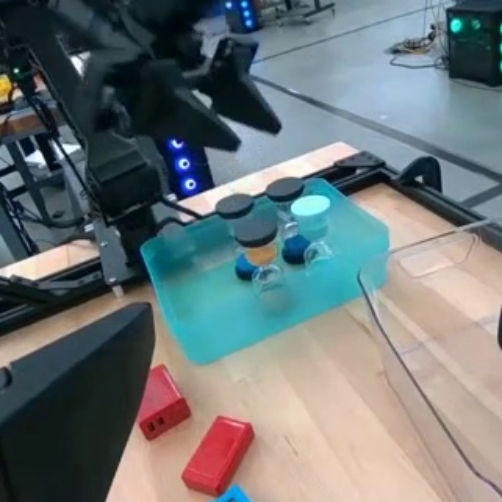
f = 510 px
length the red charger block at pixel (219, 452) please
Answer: 6.1cm.
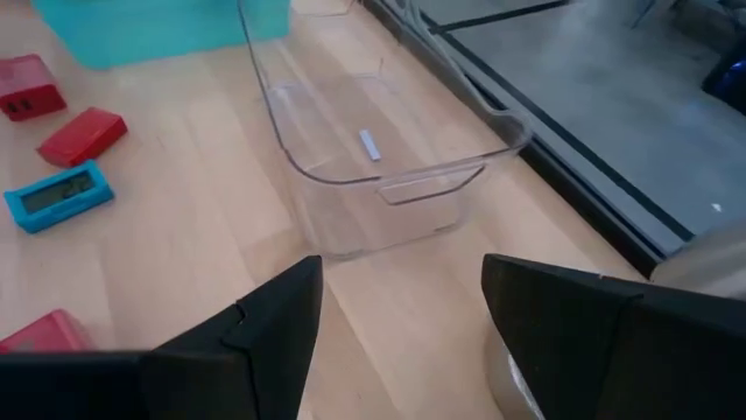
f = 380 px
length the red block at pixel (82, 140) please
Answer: 6.4cm.
